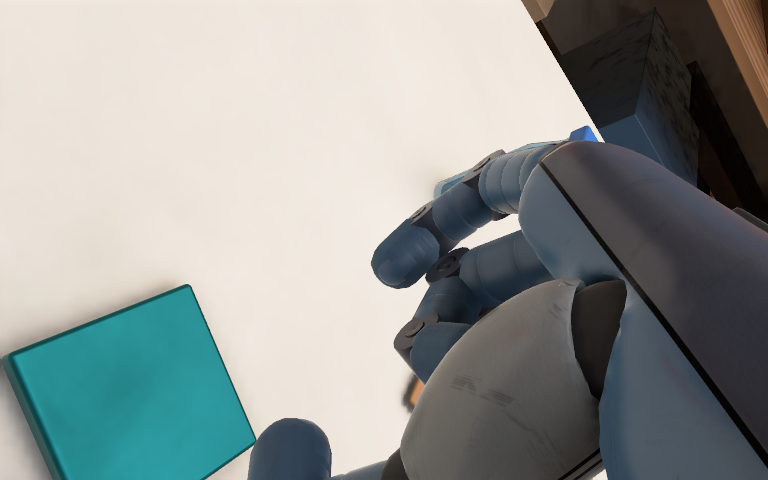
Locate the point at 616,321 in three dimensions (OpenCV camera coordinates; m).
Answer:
(0.028, 0.010, 0.076)

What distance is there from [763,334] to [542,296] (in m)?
0.03

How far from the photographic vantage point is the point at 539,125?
1.835 ft

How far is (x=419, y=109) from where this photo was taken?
0.42 metres

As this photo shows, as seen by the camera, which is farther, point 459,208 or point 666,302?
point 459,208

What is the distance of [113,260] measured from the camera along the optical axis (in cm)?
23.7

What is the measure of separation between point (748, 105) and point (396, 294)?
1.94 meters

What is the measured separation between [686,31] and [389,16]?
1.72m

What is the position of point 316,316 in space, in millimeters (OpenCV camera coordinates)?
(-33, 37, 304)

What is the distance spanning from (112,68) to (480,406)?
23.7 centimetres

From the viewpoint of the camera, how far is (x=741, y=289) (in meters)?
0.07

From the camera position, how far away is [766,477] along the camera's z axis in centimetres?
5.4

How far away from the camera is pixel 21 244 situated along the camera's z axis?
8.47 inches

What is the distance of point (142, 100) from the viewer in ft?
0.88

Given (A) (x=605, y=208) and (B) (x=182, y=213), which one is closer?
(A) (x=605, y=208)

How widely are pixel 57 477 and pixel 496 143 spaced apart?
0.38 metres

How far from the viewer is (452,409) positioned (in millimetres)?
85

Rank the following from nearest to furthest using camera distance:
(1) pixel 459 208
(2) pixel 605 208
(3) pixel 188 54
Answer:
1. (2) pixel 605 208
2. (1) pixel 459 208
3. (3) pixel 188 54

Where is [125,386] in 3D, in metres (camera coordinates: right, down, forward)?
(-0.090, 0.051, 0.217)

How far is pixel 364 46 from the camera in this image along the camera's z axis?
397 mm

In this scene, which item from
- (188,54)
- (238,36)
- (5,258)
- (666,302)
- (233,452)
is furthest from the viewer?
(238,36)

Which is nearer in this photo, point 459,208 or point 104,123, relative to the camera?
point 459,208
